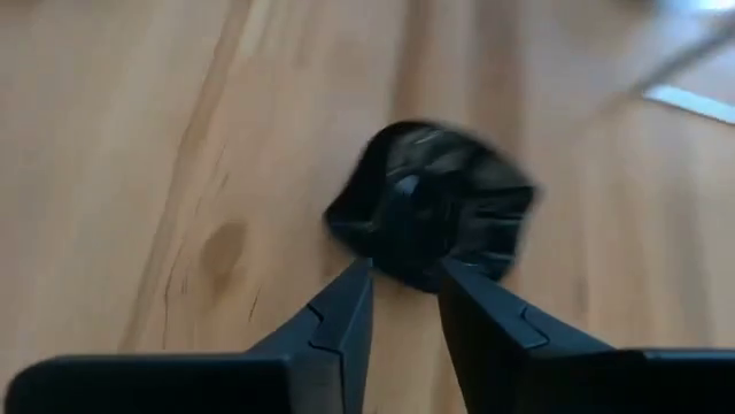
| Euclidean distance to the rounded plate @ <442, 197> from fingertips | 8 centimeters |
